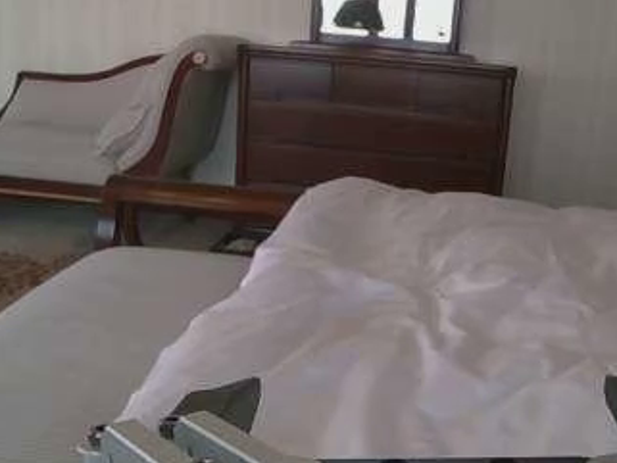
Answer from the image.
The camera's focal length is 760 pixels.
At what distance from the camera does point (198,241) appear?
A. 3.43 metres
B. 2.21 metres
A.
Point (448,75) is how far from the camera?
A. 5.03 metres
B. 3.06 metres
B.
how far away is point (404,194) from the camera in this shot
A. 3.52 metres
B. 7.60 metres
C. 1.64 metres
C.
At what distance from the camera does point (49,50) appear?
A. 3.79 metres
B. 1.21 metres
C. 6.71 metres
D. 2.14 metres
A.
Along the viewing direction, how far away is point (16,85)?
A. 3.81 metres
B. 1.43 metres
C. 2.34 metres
A.
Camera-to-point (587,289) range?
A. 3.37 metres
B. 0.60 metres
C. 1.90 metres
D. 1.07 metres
D.
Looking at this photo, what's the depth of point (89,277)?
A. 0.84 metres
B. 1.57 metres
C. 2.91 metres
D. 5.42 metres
B.
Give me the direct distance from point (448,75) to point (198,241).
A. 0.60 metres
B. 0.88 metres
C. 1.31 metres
C.
